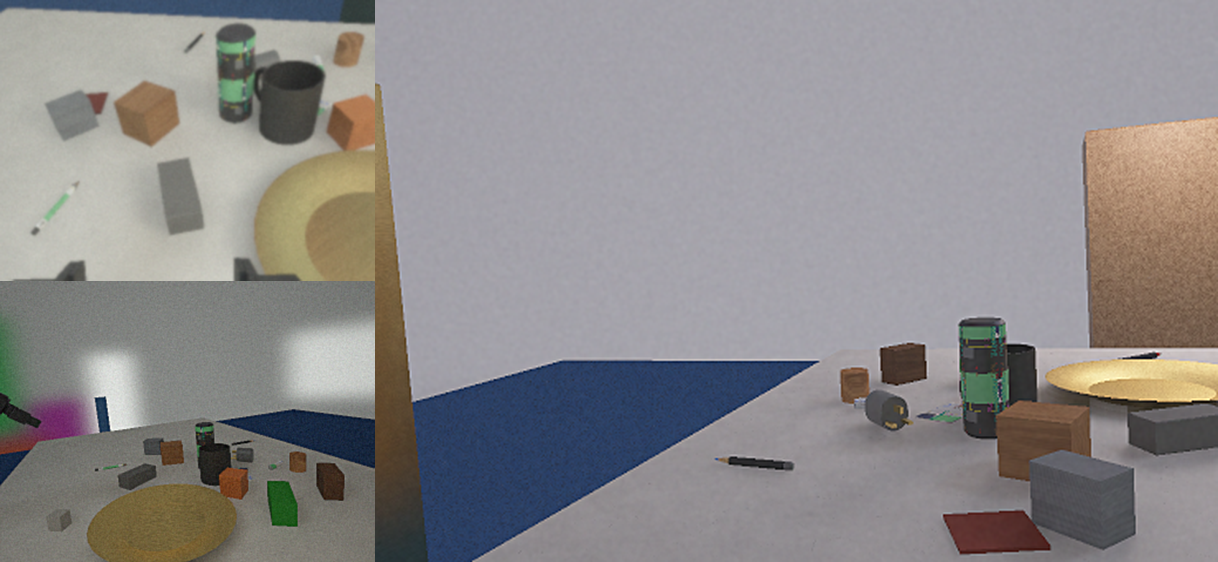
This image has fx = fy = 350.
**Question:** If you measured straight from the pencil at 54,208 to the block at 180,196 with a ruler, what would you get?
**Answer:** Around 6.9 in.

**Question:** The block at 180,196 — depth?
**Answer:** The camera is 16.0 in from the block at 180,196.

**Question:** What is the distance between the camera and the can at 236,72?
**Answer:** The camera is 19.8 in from the can at 236,72.

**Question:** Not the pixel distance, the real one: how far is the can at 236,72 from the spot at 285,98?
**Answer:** The distance is about 3.2 in.

